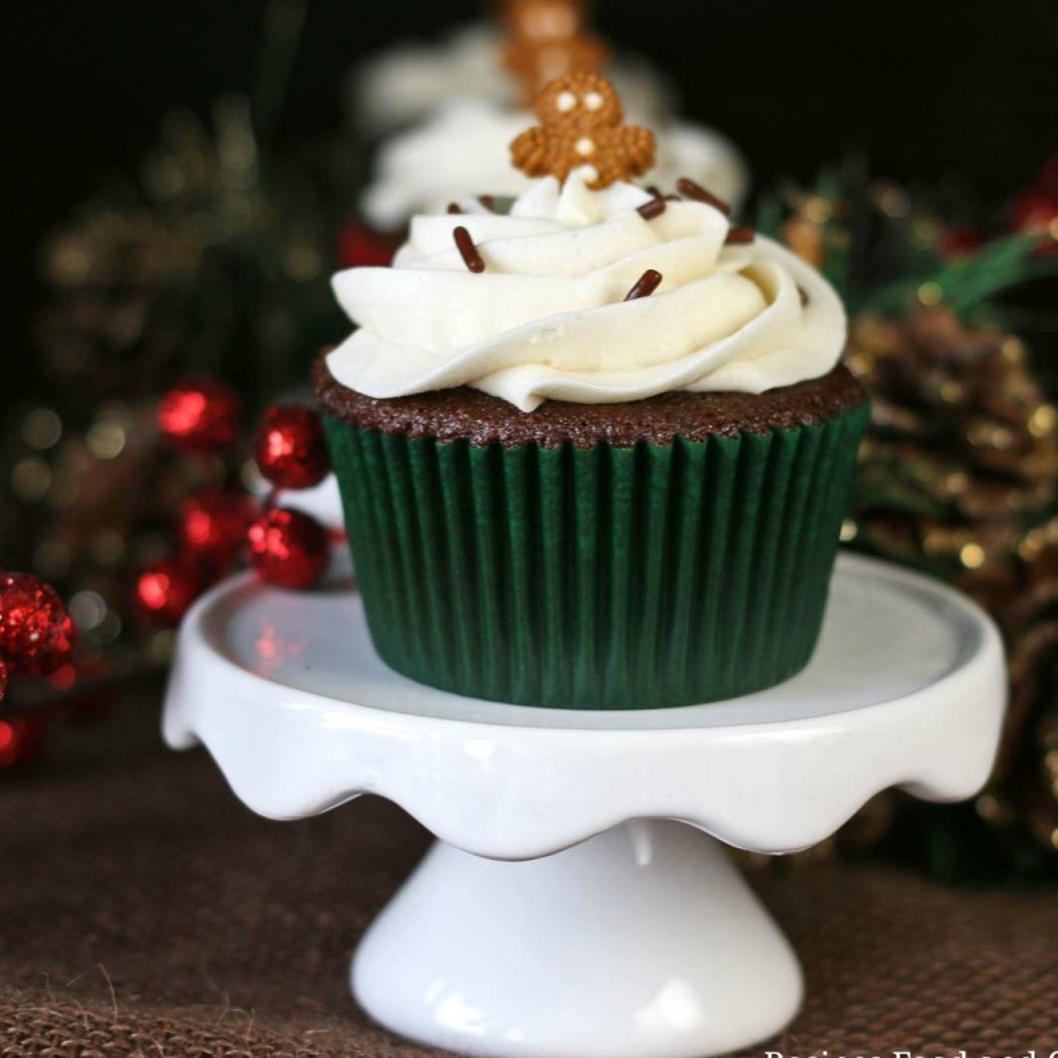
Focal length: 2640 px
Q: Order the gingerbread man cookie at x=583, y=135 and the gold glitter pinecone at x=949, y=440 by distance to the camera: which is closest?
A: The gingerbread man cookie.
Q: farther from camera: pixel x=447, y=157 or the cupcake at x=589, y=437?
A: Pixel x=447, y=157.
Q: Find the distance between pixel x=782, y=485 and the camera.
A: Roughly 33.3 cm.
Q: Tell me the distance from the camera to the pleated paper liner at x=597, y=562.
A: Roughly 32.8 cm.
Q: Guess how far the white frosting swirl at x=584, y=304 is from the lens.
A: Roughly 32.7 cm.
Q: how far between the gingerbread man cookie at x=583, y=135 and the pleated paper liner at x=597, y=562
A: Roughly 5.9 cm.
